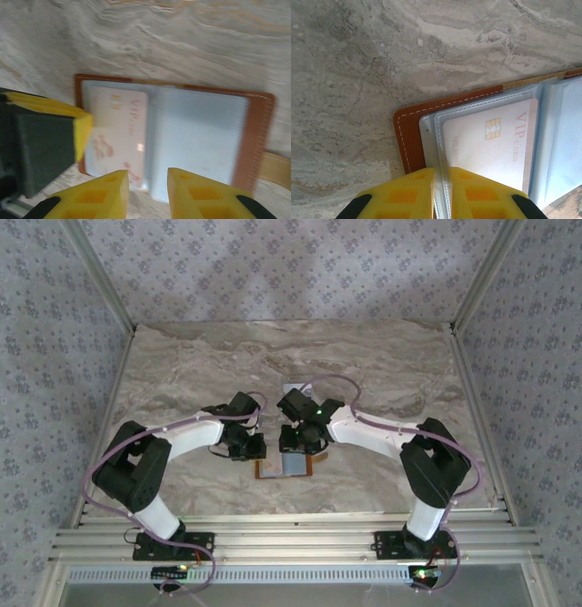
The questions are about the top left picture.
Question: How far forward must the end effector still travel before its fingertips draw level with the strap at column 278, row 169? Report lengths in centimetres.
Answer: 2.5 centimetres in the pointing direction.

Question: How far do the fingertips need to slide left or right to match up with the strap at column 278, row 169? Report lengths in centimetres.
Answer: For the strap at column 278, row 169: 9.2 centimetres right.

